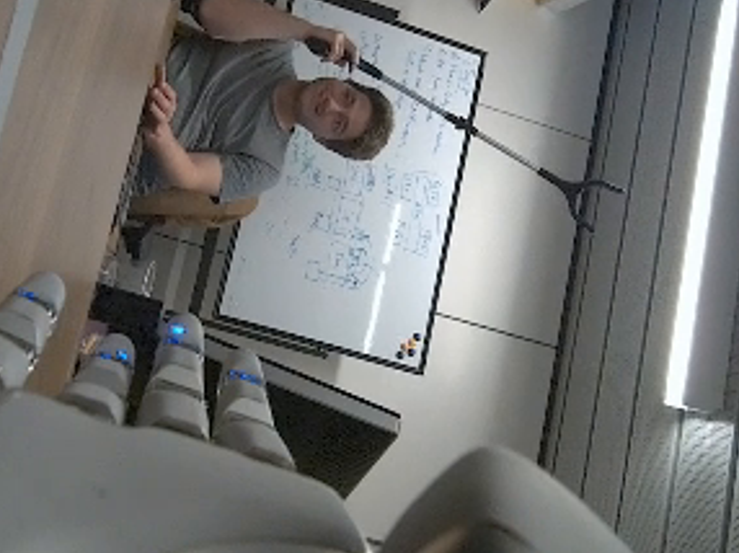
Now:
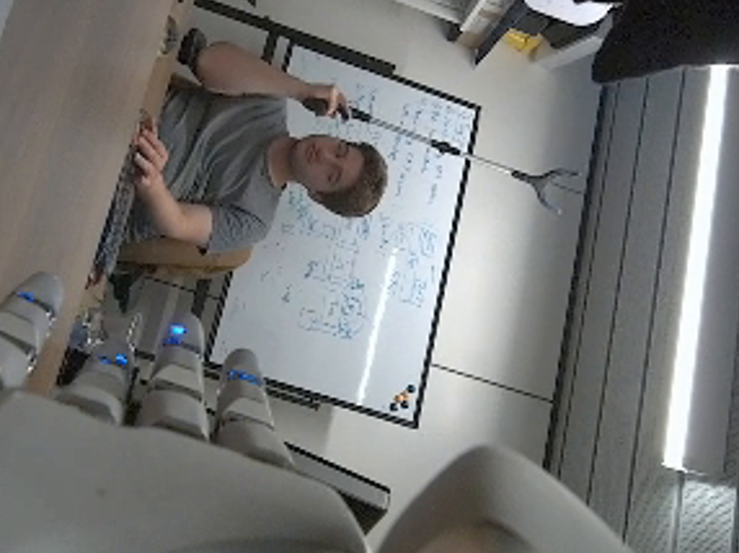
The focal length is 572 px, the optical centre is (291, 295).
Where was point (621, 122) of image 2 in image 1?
[628, 65]
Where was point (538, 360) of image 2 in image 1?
[542, 307]
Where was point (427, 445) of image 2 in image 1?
[432, 390]
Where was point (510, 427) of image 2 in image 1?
[514, 373]
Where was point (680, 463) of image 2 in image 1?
[681, 401]
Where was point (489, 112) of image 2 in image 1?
[495, 58]
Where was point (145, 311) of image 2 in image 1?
[156, 264]
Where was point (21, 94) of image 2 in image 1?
[63, 23]
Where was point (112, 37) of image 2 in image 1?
out of view
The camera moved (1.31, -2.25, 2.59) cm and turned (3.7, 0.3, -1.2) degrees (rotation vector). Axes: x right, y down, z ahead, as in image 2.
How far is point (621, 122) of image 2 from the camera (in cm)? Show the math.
In image 1: (628, 65)
Lens distortion: small, but non-square pixels can throw off triangulation
Estimated depth ≈ 231.8 cm
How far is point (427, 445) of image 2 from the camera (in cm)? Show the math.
In image 1: (432, 390)
Lens distortion: small, but non-square pixels can throw off triangulation
Estimated depth ≈ 213.8 cm
